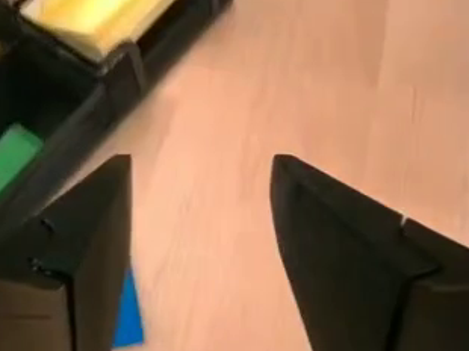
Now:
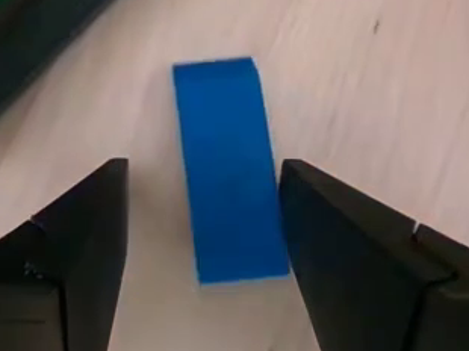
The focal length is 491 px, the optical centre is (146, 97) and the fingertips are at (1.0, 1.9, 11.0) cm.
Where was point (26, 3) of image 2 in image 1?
[0, 209]
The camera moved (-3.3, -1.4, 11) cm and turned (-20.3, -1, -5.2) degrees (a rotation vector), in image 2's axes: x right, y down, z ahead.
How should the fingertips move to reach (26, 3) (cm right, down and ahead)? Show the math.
In image 1: (0, 209)
Lens distortion: small, but the shift is too small to rely on once the turn is undone
Depth by eye ≈ 9.0 cm
Right of the camera = (x - centre x) * depth / focal length = (26 - 146) * 9.0 / 491 = -2.2 cm
Down from the camera = (y - centre y) * depth / focal length = (3 - 97) * 9.0 / 491 = -1.7 cm
From the fingertips = (right, down, depth) - fingertips = (-2.2, -1.7, 9.0) - (1.0, 1.9, 11.0) = (-3.2, -3.6, -2.0) cm
Is that point where the fingertips would close? no
